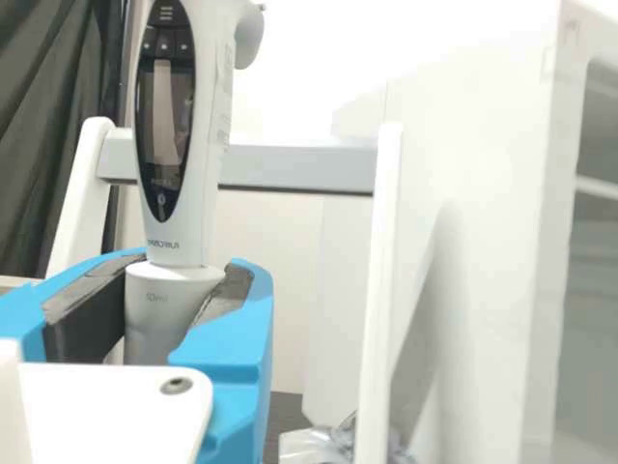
Looking from the camera, how much further away is the point at x=397, y=316 than the point at x=492, y=200, in mm? Answer in JSON.
Answer: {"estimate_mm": 100}
Looking from the camera, how much further away is the point at x=16, y=214 than the point at x=588, y=268, in mm? Answer in JSON.
Answer: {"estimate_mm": 517}
Looking from the camera, how much further away is the point at x=258, y=256 than the point at x=489, y=98, in mm? Answer in JSON.
Answer: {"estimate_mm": 815}
Tell me the distance between the camera and the point at x=227, y=157. Give it in mm. Answer in JSON.
Answer: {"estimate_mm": 365}
